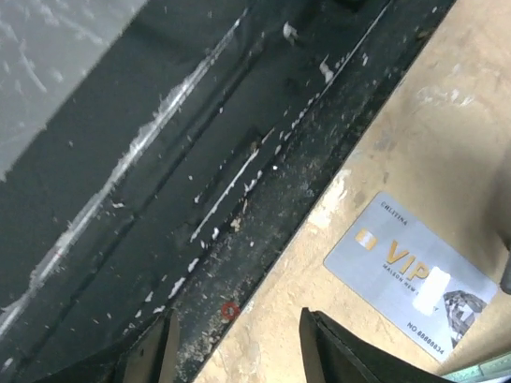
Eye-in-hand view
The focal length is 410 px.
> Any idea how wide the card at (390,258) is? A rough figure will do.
5 centimeters
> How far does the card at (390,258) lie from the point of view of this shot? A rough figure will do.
23 centimeters
